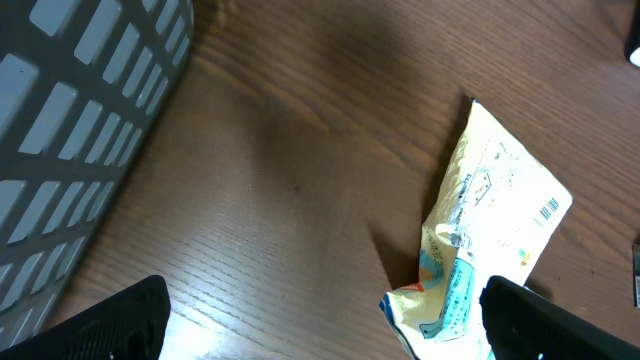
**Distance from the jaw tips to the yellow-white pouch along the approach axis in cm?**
About 14.4 centimetres

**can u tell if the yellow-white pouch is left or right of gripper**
Right

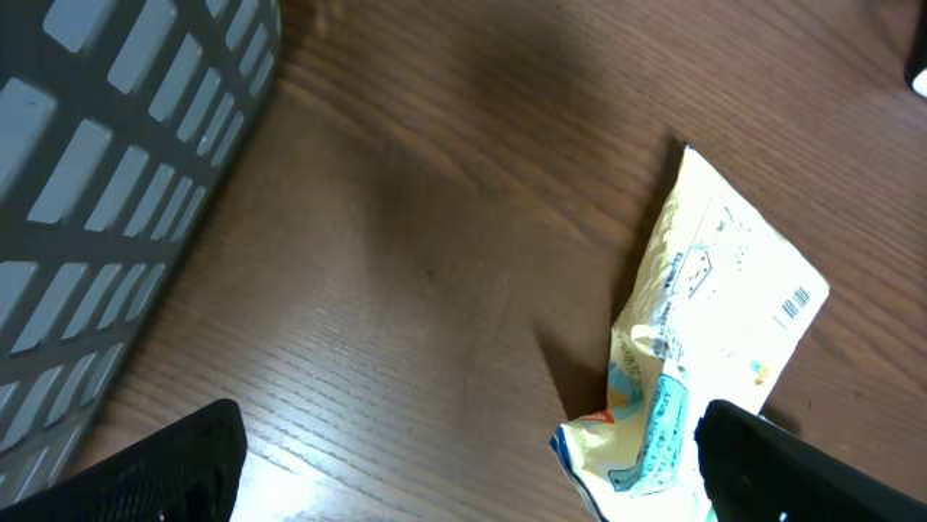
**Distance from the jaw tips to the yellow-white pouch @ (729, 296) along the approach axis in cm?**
About 14.4 centimetres

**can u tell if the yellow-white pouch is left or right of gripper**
Right

